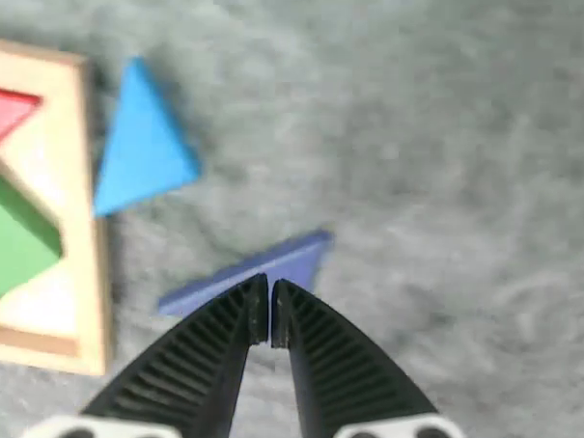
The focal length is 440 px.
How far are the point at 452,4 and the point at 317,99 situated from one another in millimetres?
40

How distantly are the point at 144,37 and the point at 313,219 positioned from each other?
72mm

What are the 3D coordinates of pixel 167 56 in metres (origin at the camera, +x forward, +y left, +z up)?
(0.117, 0.033, 0.044)

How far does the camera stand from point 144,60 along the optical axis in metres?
0.118

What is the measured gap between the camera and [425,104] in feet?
0.396

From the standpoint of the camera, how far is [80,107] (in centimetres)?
11.6

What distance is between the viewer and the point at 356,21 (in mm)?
111

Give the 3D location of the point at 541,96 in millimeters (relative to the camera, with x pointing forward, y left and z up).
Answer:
(118, -66, 33)

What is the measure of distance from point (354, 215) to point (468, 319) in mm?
60

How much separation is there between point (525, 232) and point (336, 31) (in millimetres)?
86

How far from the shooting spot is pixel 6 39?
11.7 cm

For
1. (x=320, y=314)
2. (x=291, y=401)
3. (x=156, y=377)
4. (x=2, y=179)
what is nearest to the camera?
(x=156, y=377)

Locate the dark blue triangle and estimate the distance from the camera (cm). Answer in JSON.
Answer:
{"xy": [271, 264], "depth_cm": 14.4}

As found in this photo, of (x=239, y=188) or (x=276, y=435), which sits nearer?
(x=239, y=188)

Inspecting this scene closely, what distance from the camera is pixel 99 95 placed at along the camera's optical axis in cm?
12.3

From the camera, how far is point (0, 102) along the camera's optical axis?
0.379 feet

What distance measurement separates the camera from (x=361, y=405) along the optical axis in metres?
0.083

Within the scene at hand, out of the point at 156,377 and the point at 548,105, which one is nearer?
the point at 156,377

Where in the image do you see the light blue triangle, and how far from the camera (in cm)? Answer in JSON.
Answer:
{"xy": [141, 145], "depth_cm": 11.9}
